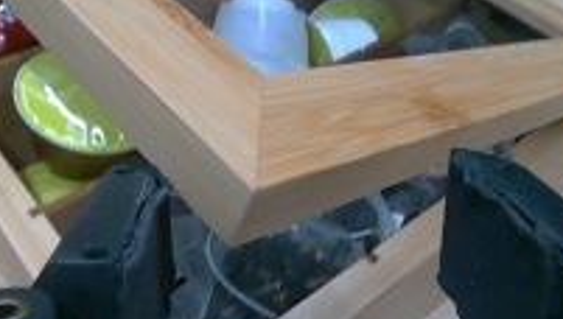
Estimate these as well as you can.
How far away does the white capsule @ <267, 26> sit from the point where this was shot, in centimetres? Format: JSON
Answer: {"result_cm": 25.2}
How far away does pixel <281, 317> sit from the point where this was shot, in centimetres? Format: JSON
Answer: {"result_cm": 16.0}
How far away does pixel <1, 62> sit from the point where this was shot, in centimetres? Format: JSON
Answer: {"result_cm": 21.3}
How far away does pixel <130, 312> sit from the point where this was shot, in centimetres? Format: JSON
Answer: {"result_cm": 7.2}
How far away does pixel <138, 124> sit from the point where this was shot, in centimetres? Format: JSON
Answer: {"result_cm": 10.2}
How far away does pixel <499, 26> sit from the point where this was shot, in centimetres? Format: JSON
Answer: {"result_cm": 27.0}
